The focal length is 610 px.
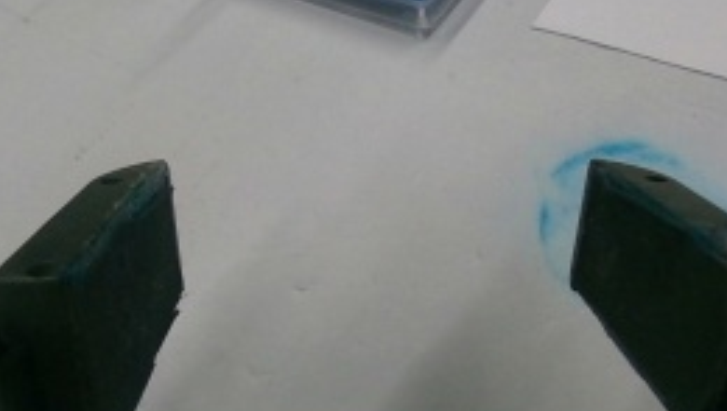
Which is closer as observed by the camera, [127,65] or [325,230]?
[325,230]

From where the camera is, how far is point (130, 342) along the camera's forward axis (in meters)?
0.08

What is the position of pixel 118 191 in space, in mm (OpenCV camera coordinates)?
(-37, -2, 91)

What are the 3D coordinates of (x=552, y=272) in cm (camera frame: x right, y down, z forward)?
(4.5, 1.6, 14.5)

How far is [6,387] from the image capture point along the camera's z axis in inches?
2.60

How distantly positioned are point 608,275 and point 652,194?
1.5 centimetres

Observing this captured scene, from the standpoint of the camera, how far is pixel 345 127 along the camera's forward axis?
183 mm

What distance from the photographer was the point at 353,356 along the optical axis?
0.469ft

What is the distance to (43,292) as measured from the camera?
6.8 cm

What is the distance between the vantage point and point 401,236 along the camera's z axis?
0.521 feet

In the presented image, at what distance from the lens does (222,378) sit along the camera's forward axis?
0.15 metres

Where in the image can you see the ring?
[624,152]

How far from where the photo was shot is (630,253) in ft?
0.30

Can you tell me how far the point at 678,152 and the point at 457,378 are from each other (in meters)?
0.08

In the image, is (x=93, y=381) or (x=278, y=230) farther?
(x=278, y=230)

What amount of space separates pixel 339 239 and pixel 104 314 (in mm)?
90

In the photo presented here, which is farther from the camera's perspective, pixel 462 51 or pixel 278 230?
pixel 462 51

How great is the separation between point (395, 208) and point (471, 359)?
46mm
